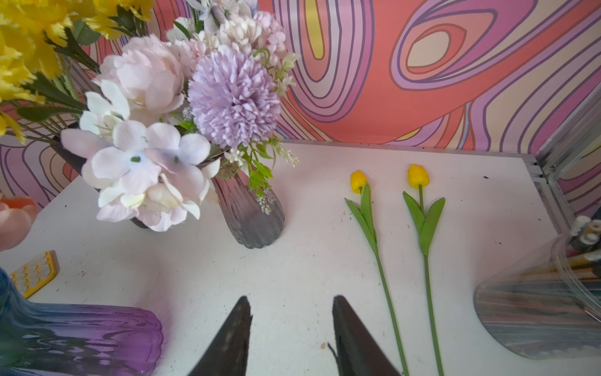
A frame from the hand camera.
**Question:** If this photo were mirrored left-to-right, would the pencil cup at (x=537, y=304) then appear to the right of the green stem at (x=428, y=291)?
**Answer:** no

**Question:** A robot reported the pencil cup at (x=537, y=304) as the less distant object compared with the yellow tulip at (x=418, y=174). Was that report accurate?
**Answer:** yes

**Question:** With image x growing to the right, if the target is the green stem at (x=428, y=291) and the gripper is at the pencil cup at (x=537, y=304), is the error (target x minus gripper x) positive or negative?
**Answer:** negative

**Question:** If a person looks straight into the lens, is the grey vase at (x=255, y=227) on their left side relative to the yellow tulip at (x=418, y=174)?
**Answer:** no

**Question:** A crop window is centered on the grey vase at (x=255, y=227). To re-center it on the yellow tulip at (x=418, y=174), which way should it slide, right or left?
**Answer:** right

